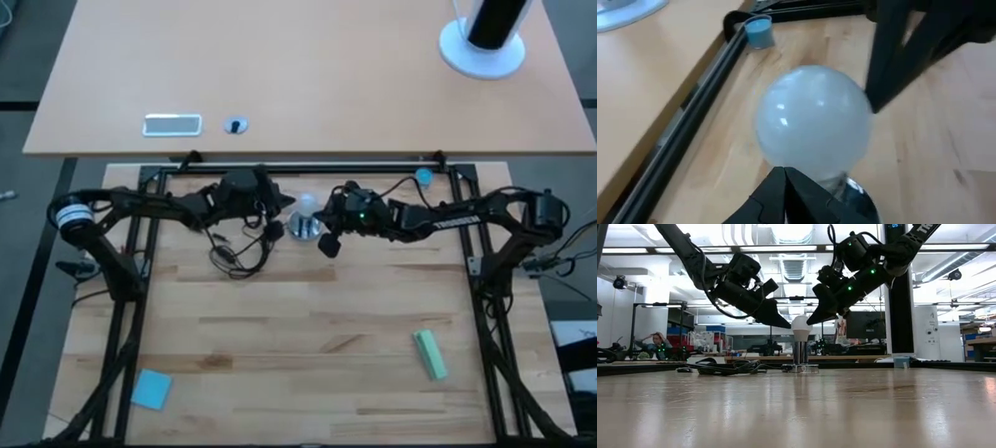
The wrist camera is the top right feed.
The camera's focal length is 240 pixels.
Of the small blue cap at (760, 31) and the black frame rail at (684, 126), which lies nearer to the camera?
the black frame rail
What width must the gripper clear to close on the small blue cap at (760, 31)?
0.048 m
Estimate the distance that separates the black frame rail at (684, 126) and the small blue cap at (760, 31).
0.229 m
